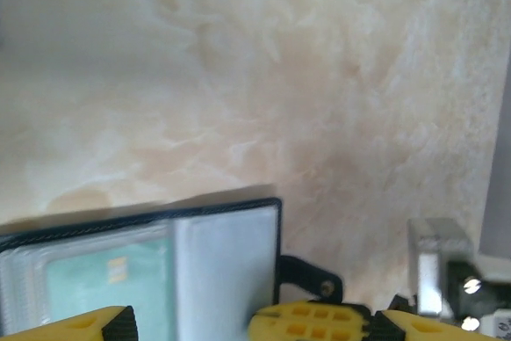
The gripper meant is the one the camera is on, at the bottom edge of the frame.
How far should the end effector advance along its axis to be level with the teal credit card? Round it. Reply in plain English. To be level with the teal credit card, the gripper must still advance 6 cm.
